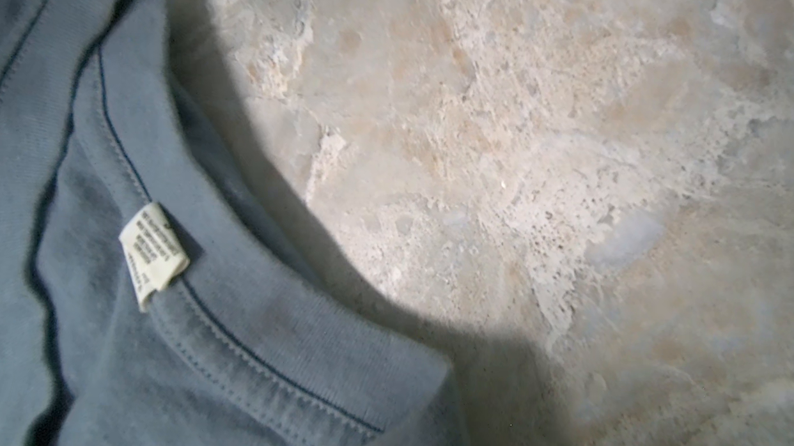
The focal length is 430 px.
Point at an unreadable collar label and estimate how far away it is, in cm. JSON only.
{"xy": [153, 254], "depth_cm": 10.8}
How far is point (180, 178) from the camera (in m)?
0.11
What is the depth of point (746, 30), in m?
0.10
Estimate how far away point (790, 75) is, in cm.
10.2
